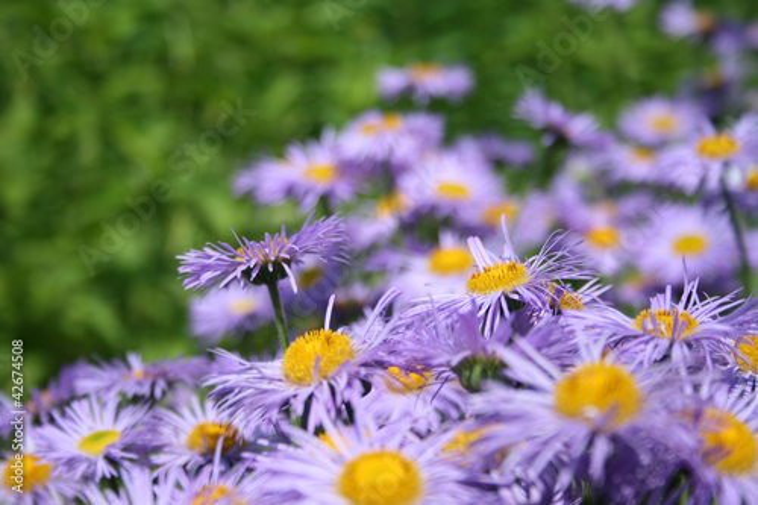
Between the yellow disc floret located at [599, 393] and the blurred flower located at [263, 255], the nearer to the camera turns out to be the yellow disc floret.
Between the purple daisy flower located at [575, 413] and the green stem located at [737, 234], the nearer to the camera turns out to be the purple daisy flower.
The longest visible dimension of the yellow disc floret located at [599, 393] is 1.5 centimetres.
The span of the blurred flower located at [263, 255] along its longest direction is 3.9 centimetres.
